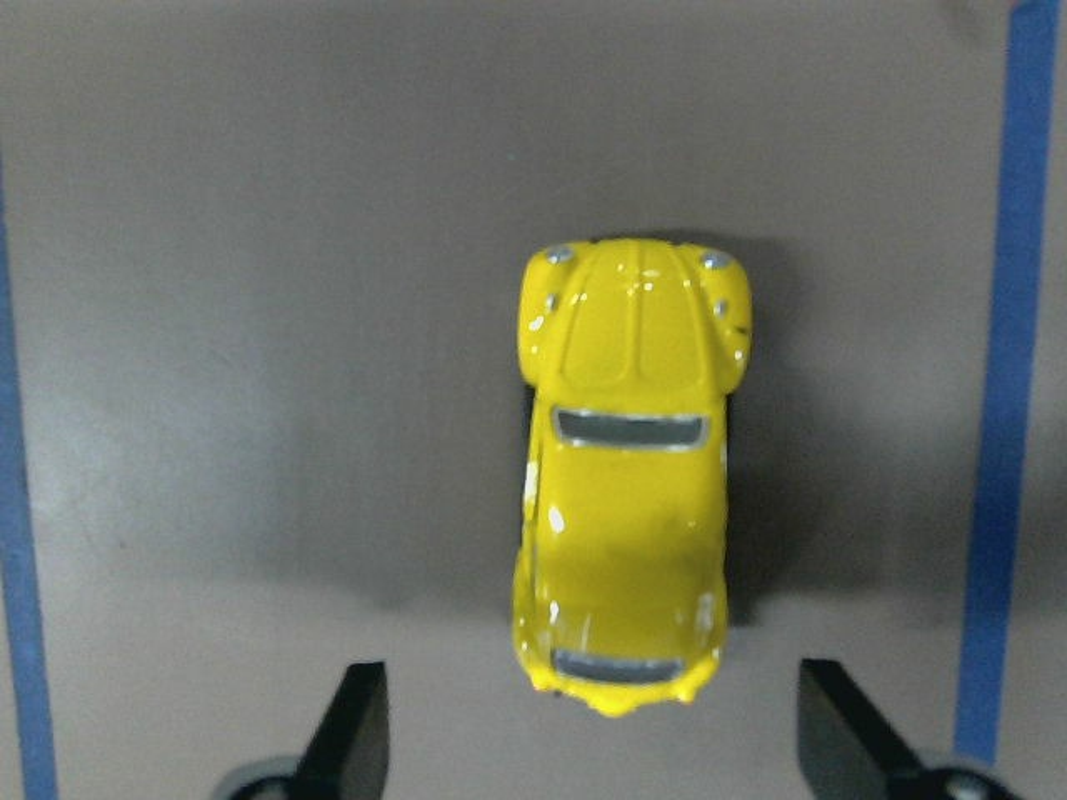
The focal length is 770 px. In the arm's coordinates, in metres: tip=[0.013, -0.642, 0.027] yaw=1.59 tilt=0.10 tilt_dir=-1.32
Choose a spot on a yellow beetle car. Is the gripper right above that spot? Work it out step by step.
Yellow beetle car: pixel (636, 325)
Spot straight below the gripper: (597, 679)
Offset right in the image ~ 0.008 m
Offset up in the image ~ 0.073 m
Image right, in the arm's axes = (cos(yaw), sin(yaw)) = (cos(1.59), sin(1.59)) = (-0.019, 1.000)
Image up, in the arm's axes = (-sin(yaw), cos(yaw)) = (-1.000, -0.019)
Move = offset right * image right + offset up * image up = 0.008 * (-0.019, 1.000) + 0.073 * (-1.000, -0.019) = (-0.073, 0.007) m
Goal = tip + move = (0.013, -0.642) + (-0.073, 0.007) = (-0.060, -0.635) m
Distance to move = sqrt((-0.073)**2 + 0.007**2) = 0.073 m
Lined up (within 0.02 m)? 0.073 >= 0.02, so no
